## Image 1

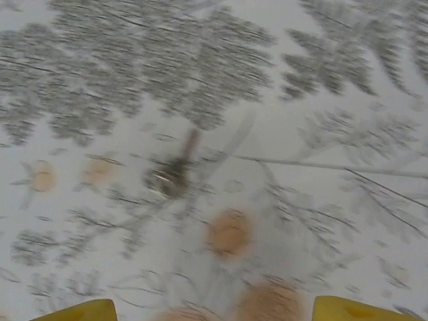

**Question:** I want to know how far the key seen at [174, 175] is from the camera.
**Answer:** 15.9 cm

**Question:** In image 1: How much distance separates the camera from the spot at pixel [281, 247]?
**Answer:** 15.1 cm

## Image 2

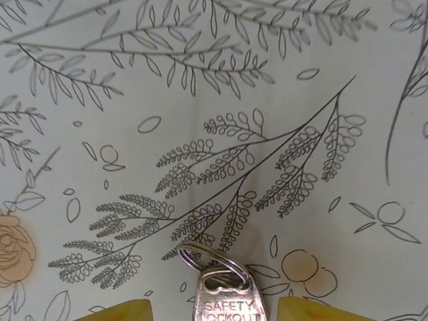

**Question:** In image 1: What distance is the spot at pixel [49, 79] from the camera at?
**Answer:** 17.1 cm

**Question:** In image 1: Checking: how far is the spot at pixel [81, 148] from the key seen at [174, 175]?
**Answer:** 4.8 cm

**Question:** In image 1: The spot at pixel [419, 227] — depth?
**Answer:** 14.6 cm

